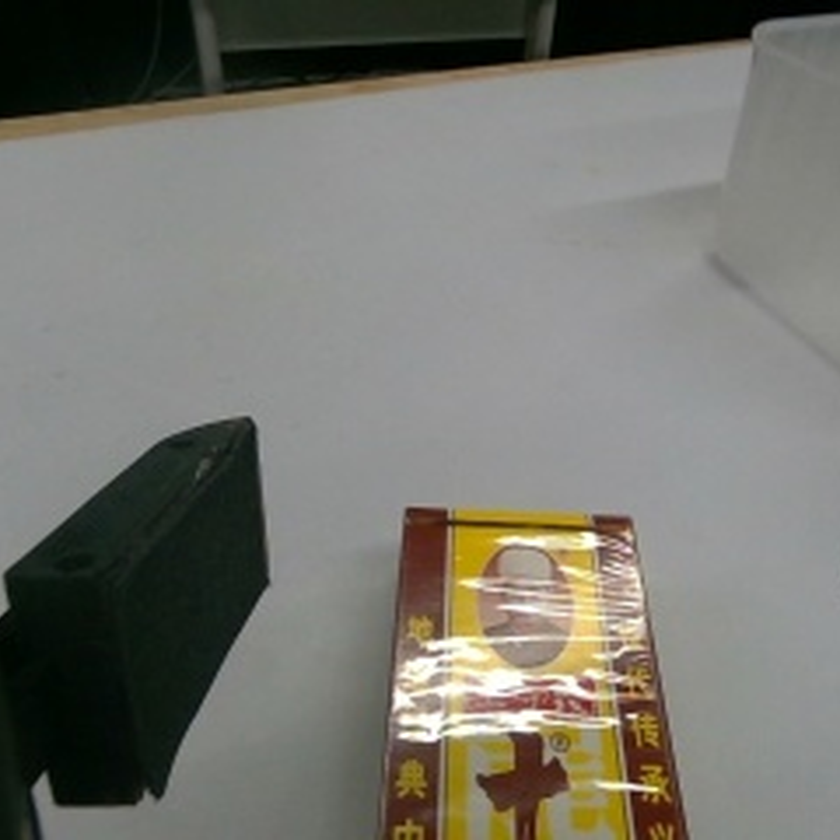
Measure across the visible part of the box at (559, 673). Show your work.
Actual span ≈ 5.8 cm
Opposite edges: (393, 673), (656, 673)
Apparent span = 656 - 393 = 263 px
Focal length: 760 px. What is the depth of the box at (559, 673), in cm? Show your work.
Distance = focal length · actual span / apparent span = 760 · 5.8 / 263 = 16.8 cm
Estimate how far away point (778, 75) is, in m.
0.266
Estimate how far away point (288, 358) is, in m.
0.268
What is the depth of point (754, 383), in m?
0.280
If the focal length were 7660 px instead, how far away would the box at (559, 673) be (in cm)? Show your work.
Distance = focal length · actual span / apparent span = 7660 · 5.8 / 263 = 168.9 cm
